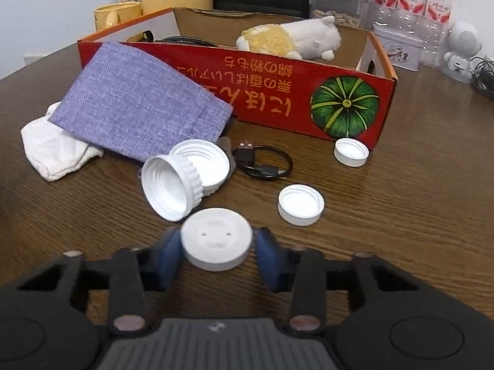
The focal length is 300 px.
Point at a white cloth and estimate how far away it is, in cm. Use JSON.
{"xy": [56, 155], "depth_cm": 22.4}
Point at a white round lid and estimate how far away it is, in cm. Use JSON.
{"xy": [216, 236], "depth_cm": 14.8}
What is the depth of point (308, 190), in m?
0.19
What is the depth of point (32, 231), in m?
0.17
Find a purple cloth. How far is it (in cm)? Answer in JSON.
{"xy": [129, 104], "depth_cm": 23.3}
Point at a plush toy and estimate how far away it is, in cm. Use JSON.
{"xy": [312, 39], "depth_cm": 29.6}
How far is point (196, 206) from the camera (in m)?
0.18
